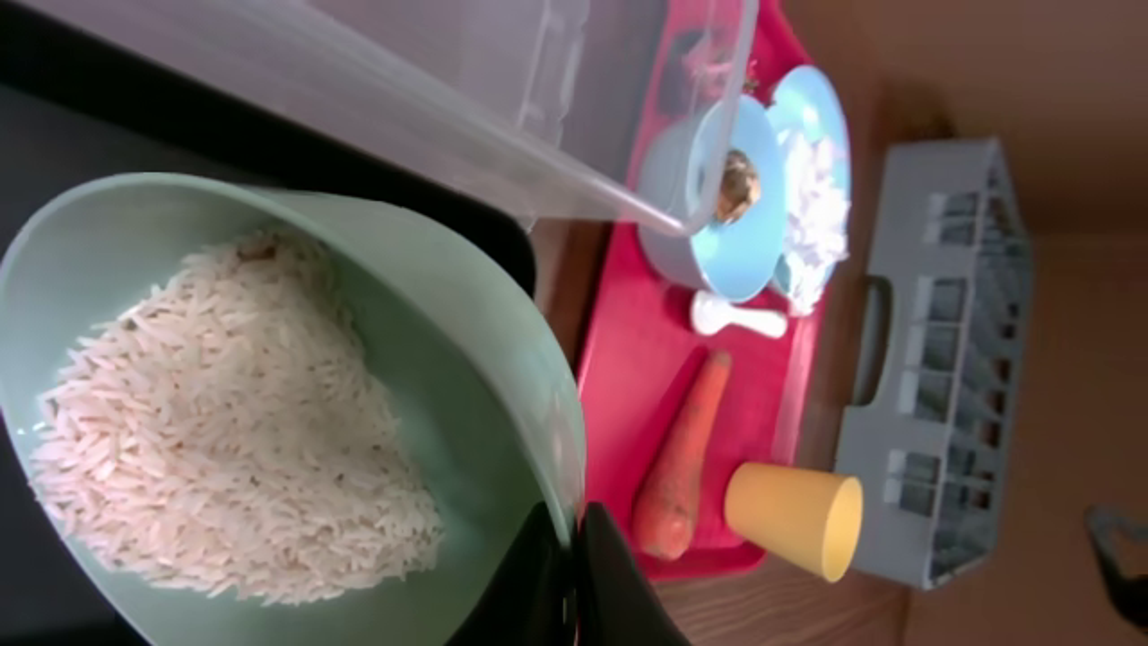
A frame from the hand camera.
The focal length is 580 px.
Question: Tell me the width of the yellow cup at (795, 508) in the real world.
(A) 12.6 centimetres (B) 6.4 centimetres (C) 49.0 centimetres (D) 24.9 centimetres
Answer: (B) 6.4 centimetres

Question: How long would the yellow cup at (795, 508) be if I held it up to a ruler?
(A) 9.8 centimetres (B) 5.5 centimetres
Answer: (A) 9.8 centimetres

